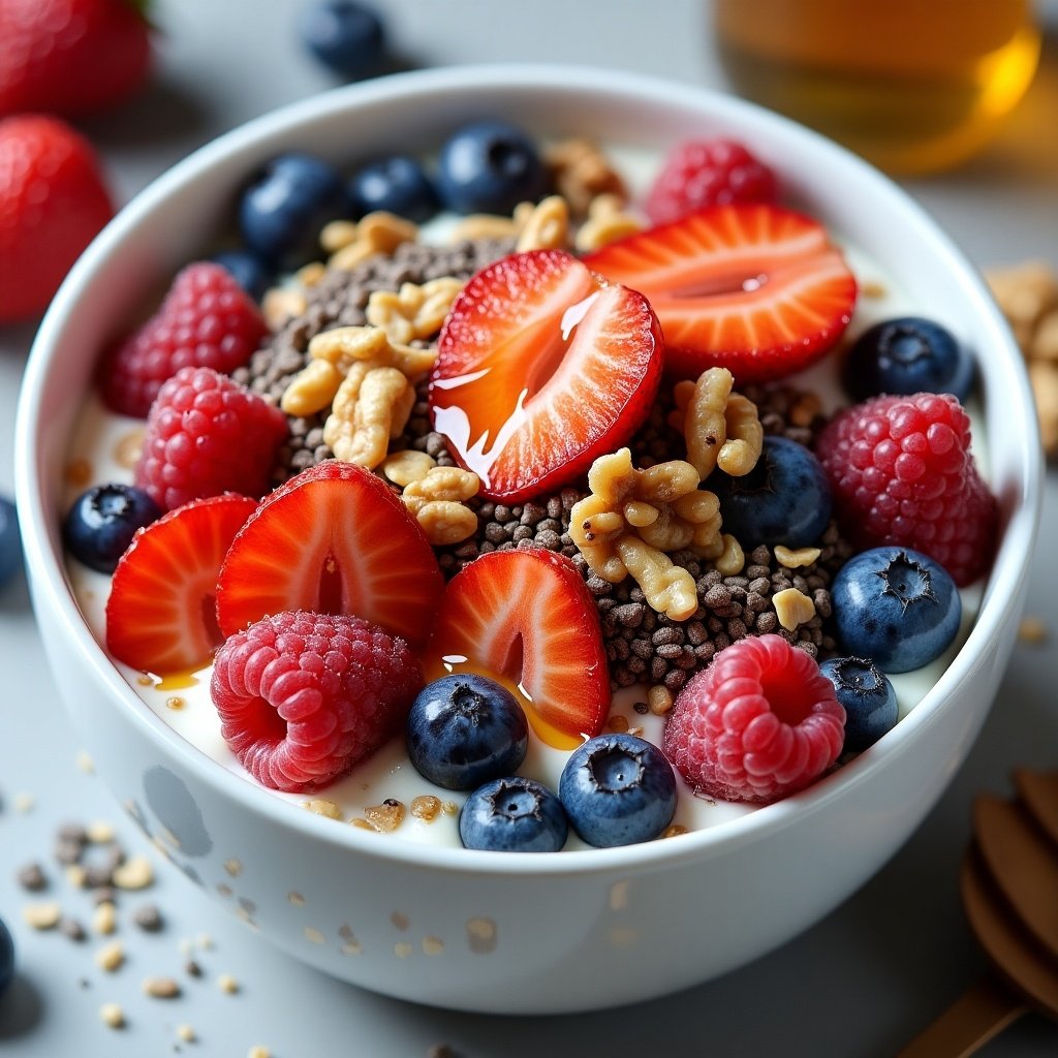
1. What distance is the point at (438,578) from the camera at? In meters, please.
0.293 m
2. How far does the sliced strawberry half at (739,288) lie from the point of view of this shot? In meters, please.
0.323 m
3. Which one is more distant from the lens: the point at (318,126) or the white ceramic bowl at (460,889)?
the point at (318,126)
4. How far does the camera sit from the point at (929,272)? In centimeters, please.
33.5 cm
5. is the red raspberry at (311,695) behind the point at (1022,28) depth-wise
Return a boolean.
false
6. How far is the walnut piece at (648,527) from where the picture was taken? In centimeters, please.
29.1 cm
